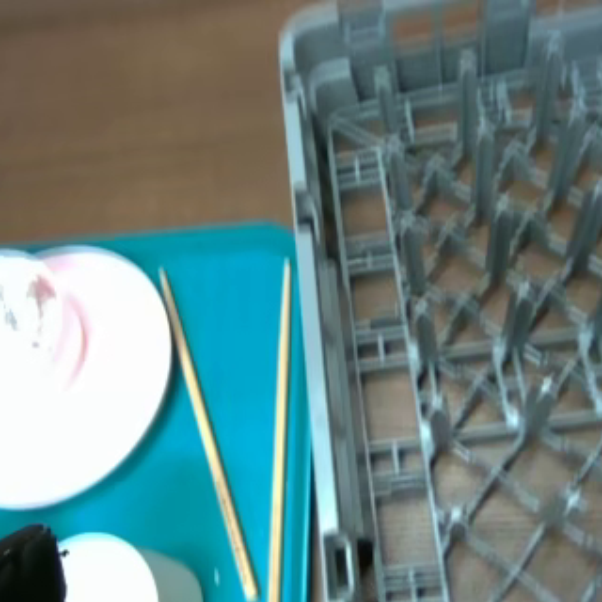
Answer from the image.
Input: In a top-bottom mirrored copy of this photo, which side shows the teal tray near [153, 505], left or right?
Output: left
Input: Cutting the print down the middle and keeping only the left piece, would you still have most of the teal tray near [153, 505]?
Output: yes
